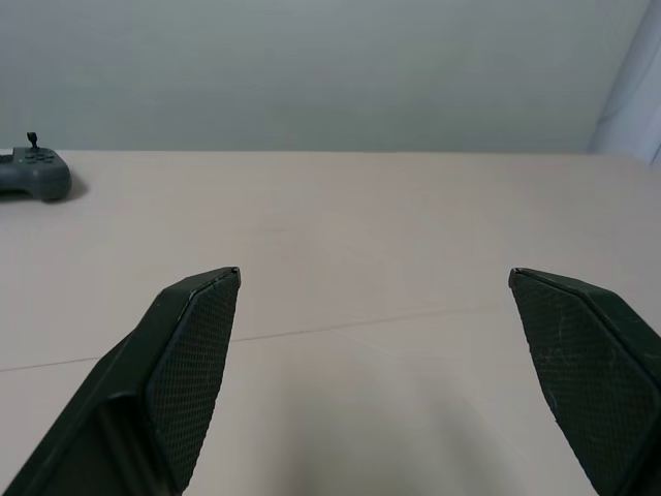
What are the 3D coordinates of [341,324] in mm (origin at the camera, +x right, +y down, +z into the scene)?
(7, 50, 271)

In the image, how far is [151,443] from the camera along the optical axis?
60 mm

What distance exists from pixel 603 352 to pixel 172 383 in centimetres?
7.1

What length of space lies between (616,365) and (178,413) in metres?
0.071

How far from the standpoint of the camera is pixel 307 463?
0.535 ft

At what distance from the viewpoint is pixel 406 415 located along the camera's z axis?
195 mm

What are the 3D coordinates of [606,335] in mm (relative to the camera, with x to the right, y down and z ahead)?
(46, 14, 67)

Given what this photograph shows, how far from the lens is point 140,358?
6.1 centimetres

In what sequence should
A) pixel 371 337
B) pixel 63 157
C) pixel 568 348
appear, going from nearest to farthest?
pixel 568 348 → pixel 371 337 → pixel 63 157

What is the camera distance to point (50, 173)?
14.56 inches

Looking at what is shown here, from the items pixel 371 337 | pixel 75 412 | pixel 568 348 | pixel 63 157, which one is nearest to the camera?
pixel 75 412

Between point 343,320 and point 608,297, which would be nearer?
point 608,297

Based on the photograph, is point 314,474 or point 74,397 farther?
point 314,474

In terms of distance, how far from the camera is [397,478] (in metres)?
0.168

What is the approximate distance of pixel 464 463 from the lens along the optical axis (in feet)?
0.574

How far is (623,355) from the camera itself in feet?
0.206

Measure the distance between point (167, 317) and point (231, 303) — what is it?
0.027 m

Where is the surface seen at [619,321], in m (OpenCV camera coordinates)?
(0.048, 0.012, 0.068)

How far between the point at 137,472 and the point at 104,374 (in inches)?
0.62

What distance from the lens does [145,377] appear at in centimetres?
5.9

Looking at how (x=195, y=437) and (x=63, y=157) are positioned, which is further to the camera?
(x=63, y=157)

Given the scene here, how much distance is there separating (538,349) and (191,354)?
0.239ft
